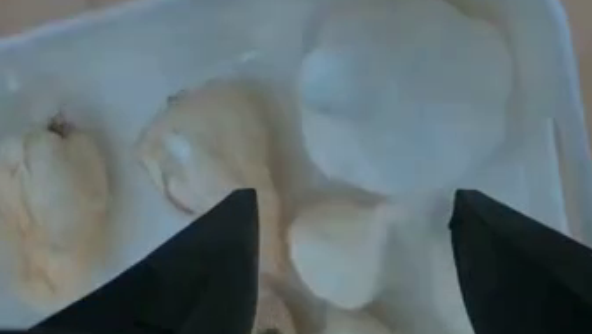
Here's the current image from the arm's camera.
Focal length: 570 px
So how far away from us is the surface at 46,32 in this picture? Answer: 0.216 meters.
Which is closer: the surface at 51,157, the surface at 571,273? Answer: The surface at 571,273.
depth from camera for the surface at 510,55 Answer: 0.167 meters.
